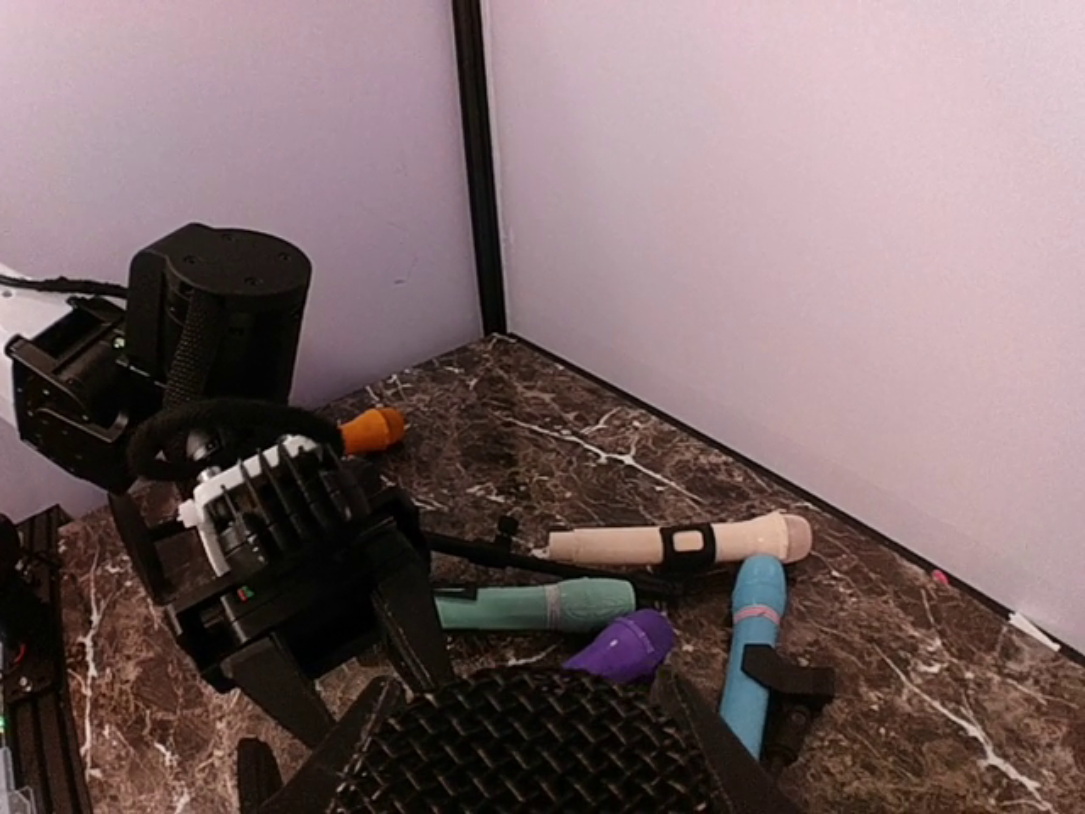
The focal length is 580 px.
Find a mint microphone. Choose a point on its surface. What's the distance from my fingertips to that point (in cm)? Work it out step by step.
Where the fingertips would meet: pixel (528, 703), depth ~ 9.4 cm
Mint microphone: pixel (573, 606), depth ~ 42.2 cm
Forward = object depth - fingertip depth = 42.2 - 9.4 = 32.8 cm
Right of the fingertips ~ 3.6 cm
Down from the fingertips ~ 9.7 cm
Straight-line distance = sqrt(forward**2 + right**2 + down**2) = sqrt(32.8**2 + 3.6**2 + 9.7**2) = 34.4 cm
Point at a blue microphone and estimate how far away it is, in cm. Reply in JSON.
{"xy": [758, 601], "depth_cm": 40.7}
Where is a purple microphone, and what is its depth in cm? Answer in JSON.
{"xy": [634, 643], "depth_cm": 38.4}
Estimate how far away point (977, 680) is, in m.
0.35
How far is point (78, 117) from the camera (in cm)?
45.3
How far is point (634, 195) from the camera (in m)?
0.63
